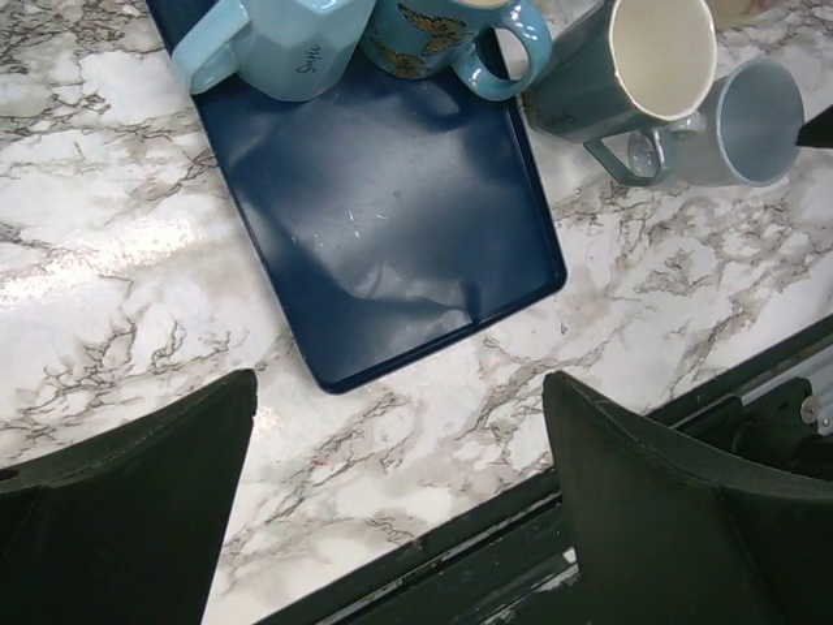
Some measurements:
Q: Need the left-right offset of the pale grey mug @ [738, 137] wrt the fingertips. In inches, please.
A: Just about 10.1 in to the right.
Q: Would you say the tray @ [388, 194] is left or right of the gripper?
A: It's left for the tray @ [388, 194].
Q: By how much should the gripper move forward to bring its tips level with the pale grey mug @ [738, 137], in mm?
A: About 283 mm along the axis.
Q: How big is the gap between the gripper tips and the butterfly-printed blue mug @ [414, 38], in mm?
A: My estimate: 232 mm.
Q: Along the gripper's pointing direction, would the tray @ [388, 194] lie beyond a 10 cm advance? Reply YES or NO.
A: YES.
